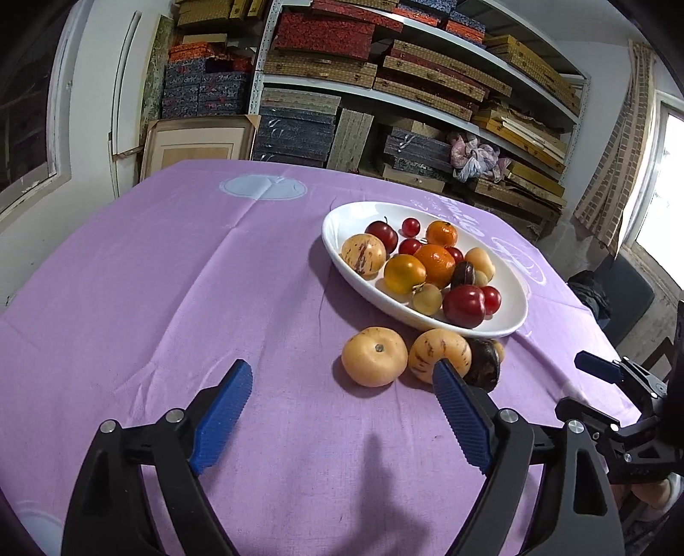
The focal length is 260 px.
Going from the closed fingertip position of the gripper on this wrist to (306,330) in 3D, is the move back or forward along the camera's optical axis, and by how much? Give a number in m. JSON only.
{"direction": "forward", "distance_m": 0.078}

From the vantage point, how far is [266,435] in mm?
136

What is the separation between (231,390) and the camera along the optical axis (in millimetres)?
88

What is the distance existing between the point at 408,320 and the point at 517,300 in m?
0.17

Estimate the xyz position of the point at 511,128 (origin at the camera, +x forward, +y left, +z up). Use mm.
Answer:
(1001, -909, 882)

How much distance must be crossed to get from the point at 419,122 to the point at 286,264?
129.2 centimetres

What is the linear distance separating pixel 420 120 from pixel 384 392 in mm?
1488

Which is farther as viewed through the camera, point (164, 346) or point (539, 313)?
point (539, 313)

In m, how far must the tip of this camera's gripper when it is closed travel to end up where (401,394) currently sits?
0.08

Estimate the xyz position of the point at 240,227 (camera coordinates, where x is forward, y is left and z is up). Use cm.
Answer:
(31.3, 13.2, 8.1)

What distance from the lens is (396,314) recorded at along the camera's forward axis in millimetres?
203

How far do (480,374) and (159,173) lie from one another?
2.209 feet

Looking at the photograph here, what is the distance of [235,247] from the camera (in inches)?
10.83

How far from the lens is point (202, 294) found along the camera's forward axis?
8.27 inches

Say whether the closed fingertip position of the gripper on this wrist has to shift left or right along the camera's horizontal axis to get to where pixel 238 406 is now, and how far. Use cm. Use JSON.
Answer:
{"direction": "left", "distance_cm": 4.2}

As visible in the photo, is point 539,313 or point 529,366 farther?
point 539,313

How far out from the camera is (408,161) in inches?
48.22

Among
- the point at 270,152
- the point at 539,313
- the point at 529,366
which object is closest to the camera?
the point at 529,366

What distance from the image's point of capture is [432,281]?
255 millimetres

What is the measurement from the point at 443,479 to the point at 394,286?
0.17 m

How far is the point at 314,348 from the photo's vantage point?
0.20 m

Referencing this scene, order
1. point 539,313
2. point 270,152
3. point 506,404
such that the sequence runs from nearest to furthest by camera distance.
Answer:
point 506,404
point 539,313
point 270,152

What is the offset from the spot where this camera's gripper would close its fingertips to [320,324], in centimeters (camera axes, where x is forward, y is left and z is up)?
(8.7, 1.9, 0.7)

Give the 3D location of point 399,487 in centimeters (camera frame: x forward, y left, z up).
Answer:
(12.4, -3.4, -11.9)

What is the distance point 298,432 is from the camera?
0.14 m

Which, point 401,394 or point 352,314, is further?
point 352,314

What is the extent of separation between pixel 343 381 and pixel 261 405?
0.196ft
